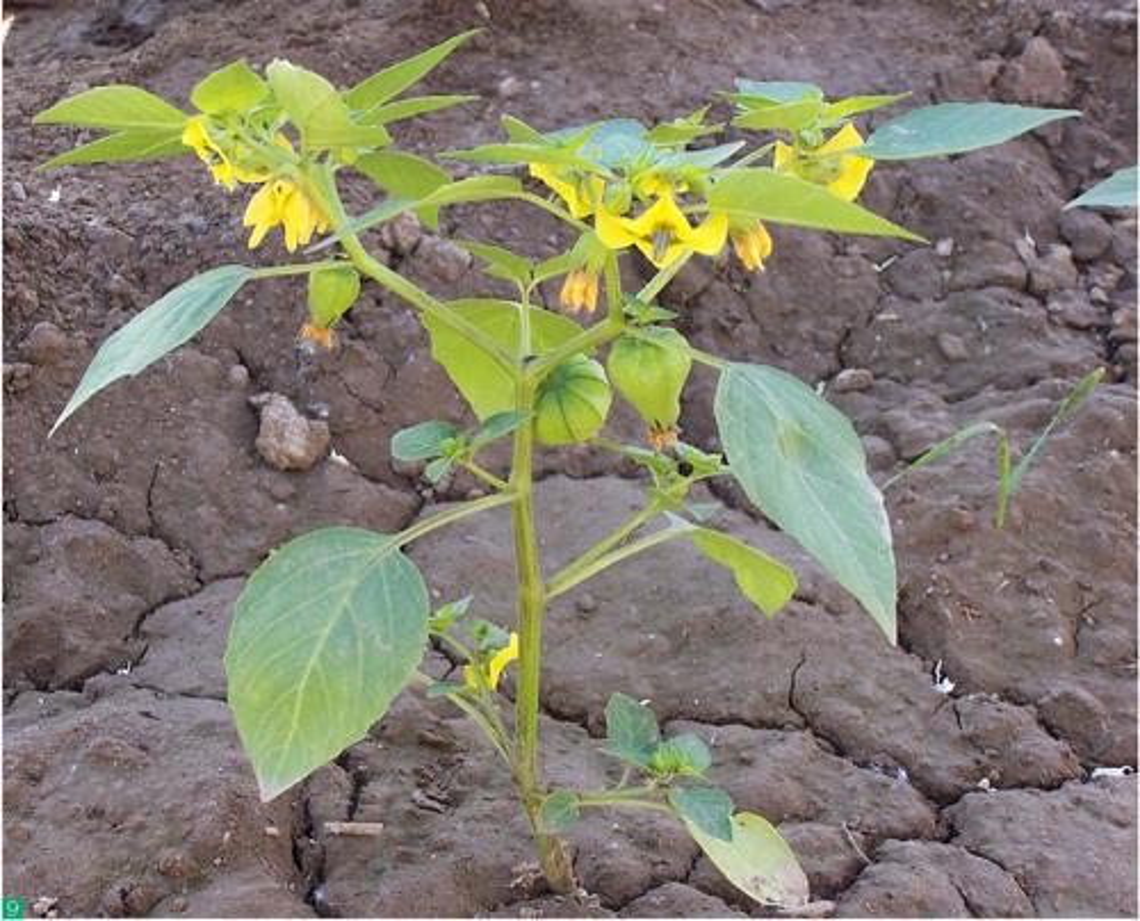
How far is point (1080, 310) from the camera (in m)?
0.97
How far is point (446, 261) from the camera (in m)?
0.91
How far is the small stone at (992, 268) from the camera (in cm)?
99.4
